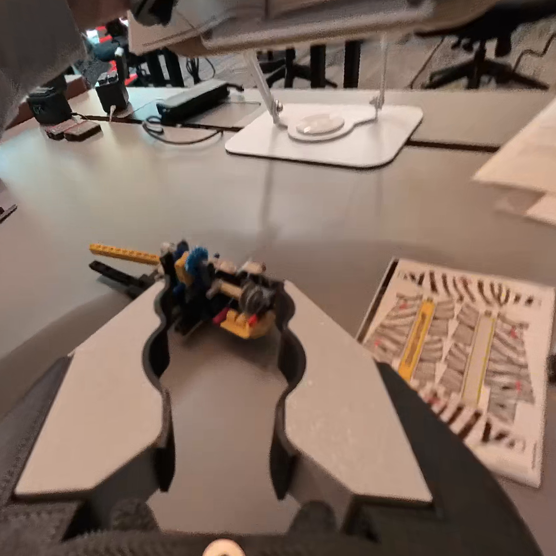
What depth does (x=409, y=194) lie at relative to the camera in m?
0.39

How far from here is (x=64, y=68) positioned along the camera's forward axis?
24.8cm

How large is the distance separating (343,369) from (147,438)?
0.05 m

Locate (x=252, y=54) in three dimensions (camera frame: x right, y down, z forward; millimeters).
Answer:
(-37, -260, 457)

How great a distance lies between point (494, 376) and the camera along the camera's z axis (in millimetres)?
232

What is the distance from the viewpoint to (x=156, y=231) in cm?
38.5

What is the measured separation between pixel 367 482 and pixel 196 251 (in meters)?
0.21

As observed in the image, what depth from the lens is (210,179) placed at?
1.518 feet

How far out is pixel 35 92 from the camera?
70.3 centimetres

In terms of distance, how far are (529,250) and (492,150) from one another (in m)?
0.17

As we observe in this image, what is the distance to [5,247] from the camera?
1.281 ft

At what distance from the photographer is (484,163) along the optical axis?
418 mm

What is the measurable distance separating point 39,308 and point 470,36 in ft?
7.78

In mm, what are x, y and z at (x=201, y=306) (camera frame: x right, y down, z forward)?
(-61, 23, 270)

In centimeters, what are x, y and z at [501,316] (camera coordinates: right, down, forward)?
(14.5, 2.9, 26.7)

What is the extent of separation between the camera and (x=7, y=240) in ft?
1.31
